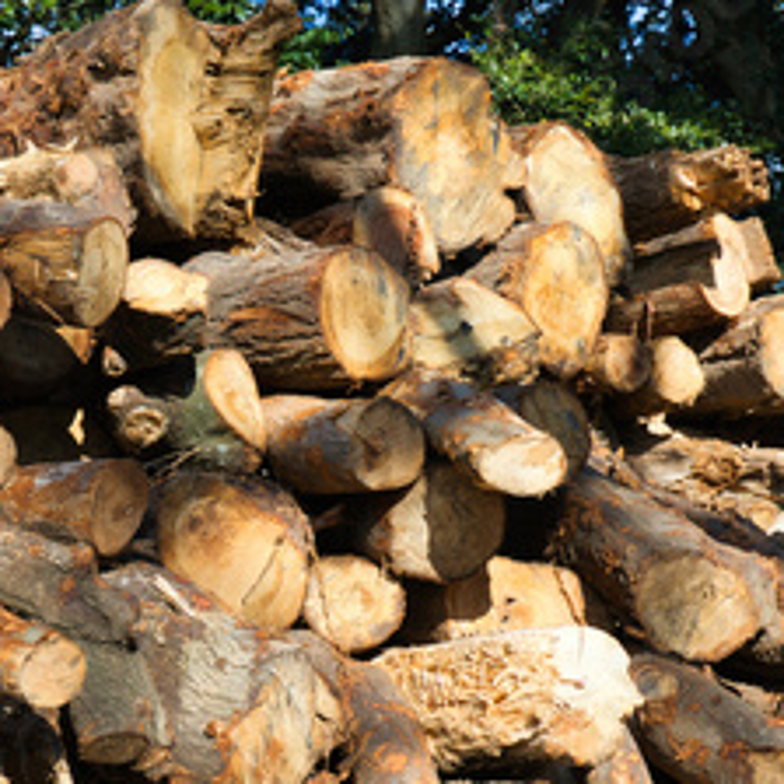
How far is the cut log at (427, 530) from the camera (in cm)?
354.9
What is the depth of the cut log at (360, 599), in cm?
357.2
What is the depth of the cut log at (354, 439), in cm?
345.5
